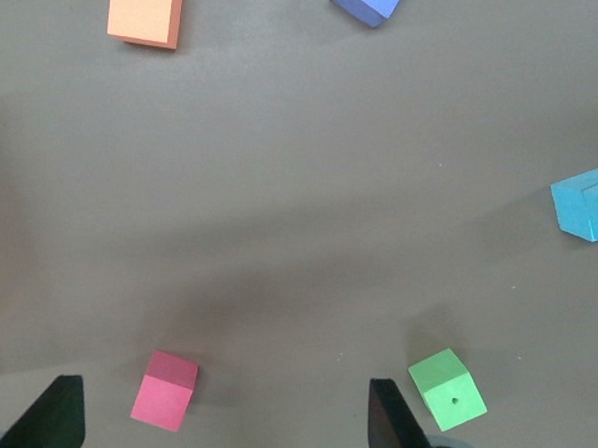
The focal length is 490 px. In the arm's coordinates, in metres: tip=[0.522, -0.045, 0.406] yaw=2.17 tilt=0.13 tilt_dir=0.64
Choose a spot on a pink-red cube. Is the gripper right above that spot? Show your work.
Pink-red cube: pixel (170, 378)
Going straight down, the gripper lands at: (247, 181)
Error right in the picture ≈ -0.094 m
Error up in the picture ≈ -0.221 m
Picture right, in the arm's axes = (cos(yaw), sin(yaw)) = (cos(2.17), sin(2.17)) = (-0.564, 0.826)
Picture up, in the arm's axes = (-sin(yaw), cos(yaw)) = (-0.826, -0.564)
Move = error right × picture right + error up × picture up = -0.094 × (-0.564, 0.826) + (-0.221) × (-0.826, -0.564) = (0.236, 0.047) m
Goal = tip + move = (0.522, -0.045) + (0.236, 0.047) = (0.758, 0.002) m
Length of the move = √(0.236² + 0.047²) = 0.241 m
Lined up (within 0.02 m)? 0.241 ≥ 0.02, so no
